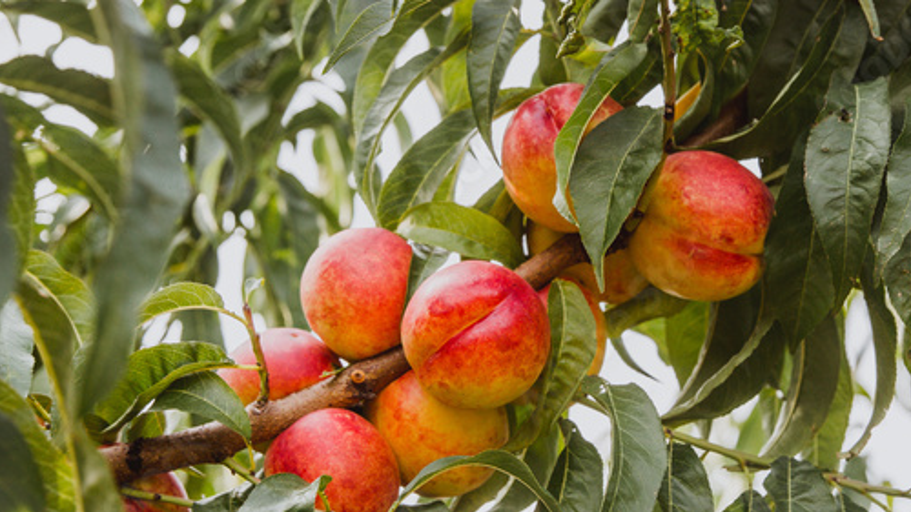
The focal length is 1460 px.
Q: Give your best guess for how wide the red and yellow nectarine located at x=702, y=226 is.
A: Roughly 2.6 inches
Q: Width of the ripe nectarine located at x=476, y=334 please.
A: Roughly 2.5 inches
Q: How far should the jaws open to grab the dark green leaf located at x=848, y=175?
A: Roughly 1.2 inches
